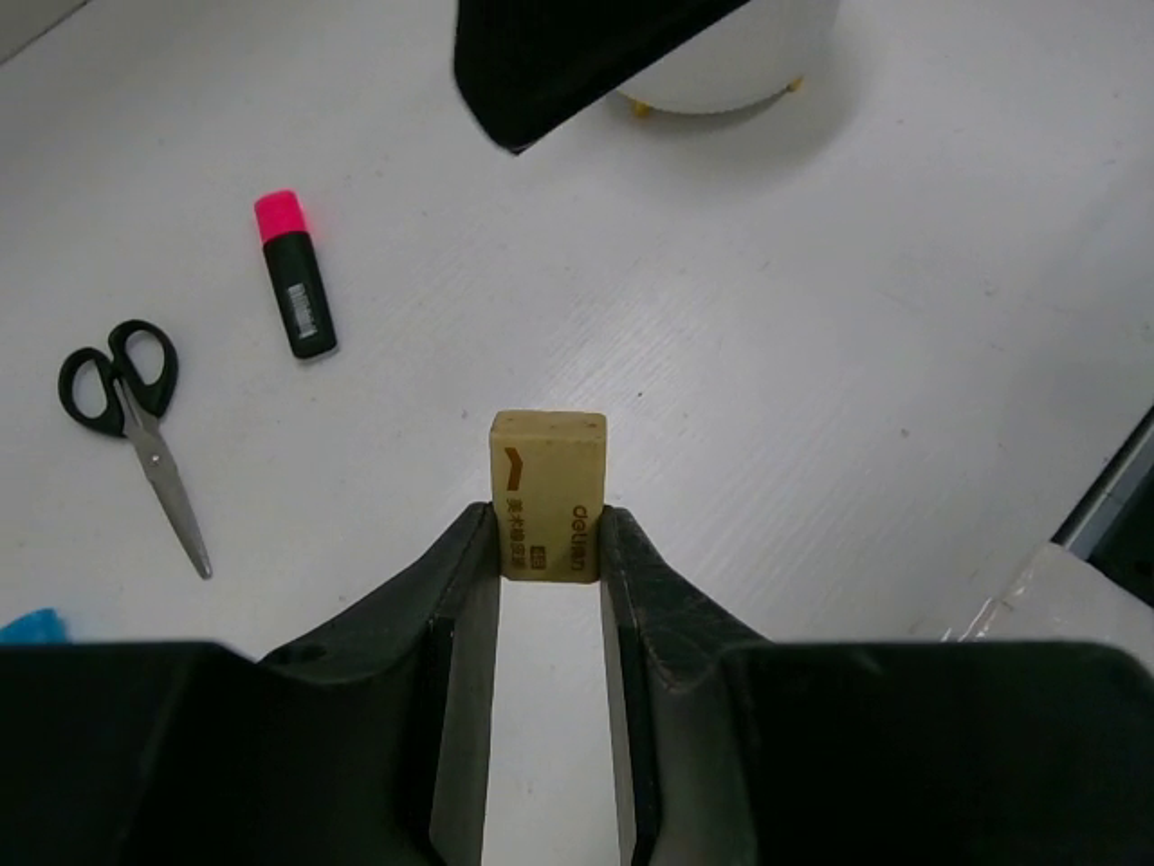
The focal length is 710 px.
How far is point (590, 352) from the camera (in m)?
0.356
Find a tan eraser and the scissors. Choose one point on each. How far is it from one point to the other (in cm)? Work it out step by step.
Tan eraser: pixel (547, 455), depth ≈ 13.0 cm
Scissors: pixel (137, 405), depth ≈ 37.0 cm
Offset in the image plane ≈ 23.0 cm
Depth offset = 37.0 - 13.0 = 24.0 cm
Straight-line distance = sqrt(offset in the image plane^2 + depth offset^2) = sqrt(23.0^2 + 24.0^2) = 33.2 cm
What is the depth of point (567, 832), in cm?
28.0
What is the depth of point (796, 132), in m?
0.391
